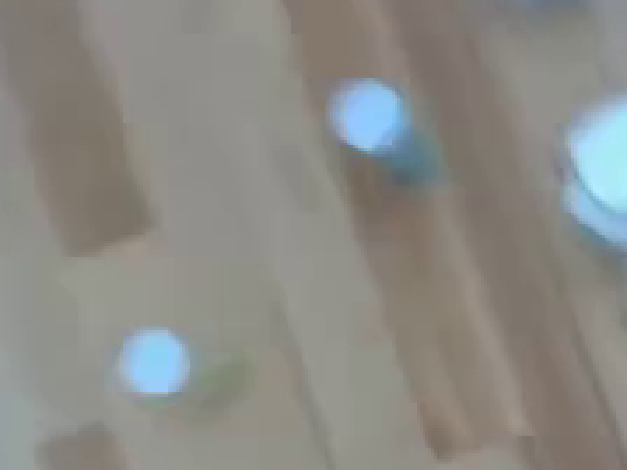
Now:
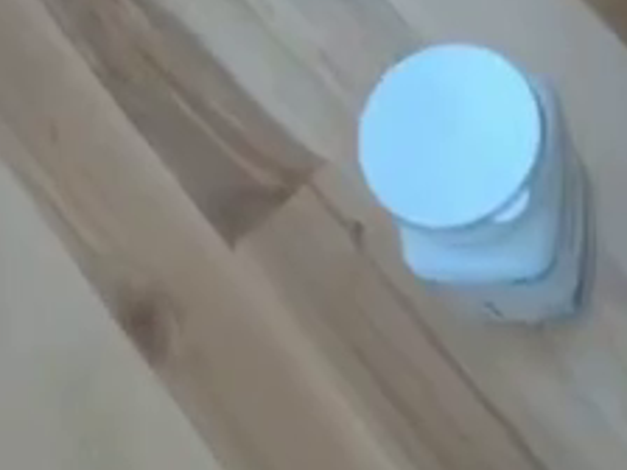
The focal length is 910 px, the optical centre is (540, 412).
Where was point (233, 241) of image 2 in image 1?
out of view
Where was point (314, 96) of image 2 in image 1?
out of view
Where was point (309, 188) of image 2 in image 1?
out of view
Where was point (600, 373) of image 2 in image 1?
[548, 51]
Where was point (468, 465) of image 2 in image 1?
[447, 81]
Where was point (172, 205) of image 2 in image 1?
out of view
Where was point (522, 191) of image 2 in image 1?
out of view
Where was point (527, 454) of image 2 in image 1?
[485, 86]
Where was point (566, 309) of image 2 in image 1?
out of view
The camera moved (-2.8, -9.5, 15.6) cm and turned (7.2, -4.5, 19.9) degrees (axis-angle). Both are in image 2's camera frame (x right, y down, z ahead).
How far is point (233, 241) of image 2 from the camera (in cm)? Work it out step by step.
Same point in image 1: out of view, so can't triangulate
Depth by eye ≈ 28.7 cm
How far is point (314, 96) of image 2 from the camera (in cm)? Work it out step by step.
Same point in image 1: out of view, so can't triangulate
Depth by eye ≈ 28.6 cm
